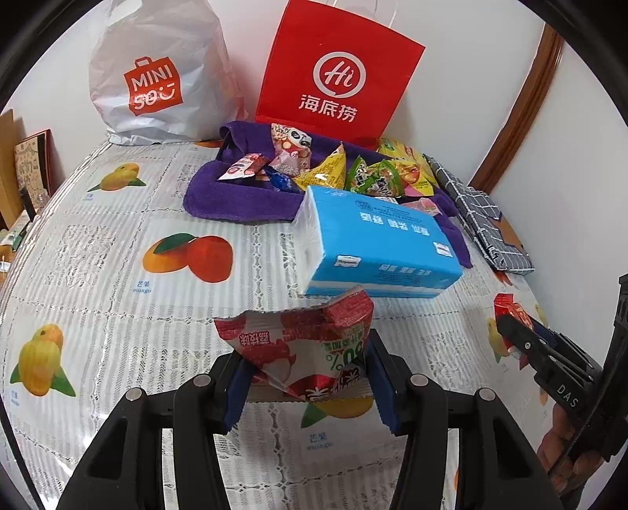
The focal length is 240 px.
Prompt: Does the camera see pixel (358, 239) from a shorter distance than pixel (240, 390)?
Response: Nope

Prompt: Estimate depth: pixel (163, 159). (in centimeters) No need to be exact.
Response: 26 cm

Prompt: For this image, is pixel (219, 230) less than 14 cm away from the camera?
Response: Nope

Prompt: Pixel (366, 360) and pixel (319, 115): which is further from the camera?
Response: Pixel (319, 115)

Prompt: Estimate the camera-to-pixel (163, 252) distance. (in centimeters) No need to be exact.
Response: 18 cm

